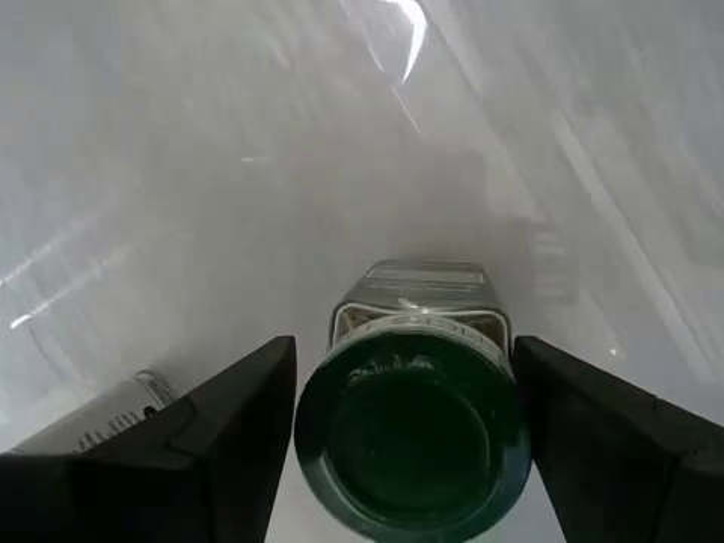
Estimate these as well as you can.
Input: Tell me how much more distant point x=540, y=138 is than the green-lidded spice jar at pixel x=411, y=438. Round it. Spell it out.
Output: Nine centimetres.
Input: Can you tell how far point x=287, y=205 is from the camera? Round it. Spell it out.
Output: Twenty centimetres.
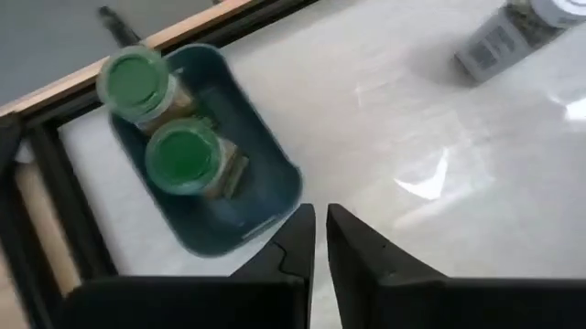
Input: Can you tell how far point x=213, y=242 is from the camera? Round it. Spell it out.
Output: Twenty-five centimetres.
